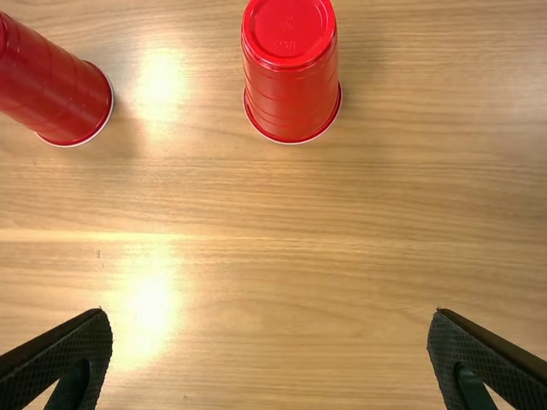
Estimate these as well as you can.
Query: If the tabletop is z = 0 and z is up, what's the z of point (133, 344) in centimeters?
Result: 0.0 centimeters
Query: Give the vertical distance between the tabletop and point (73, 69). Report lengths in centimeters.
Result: 5.0 centimeters
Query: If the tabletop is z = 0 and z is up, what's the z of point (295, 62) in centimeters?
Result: 11.4 centimeters
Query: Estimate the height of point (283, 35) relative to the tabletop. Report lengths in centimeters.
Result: 11.4 centimeters
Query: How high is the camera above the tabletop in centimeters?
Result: 31.8 centimeters
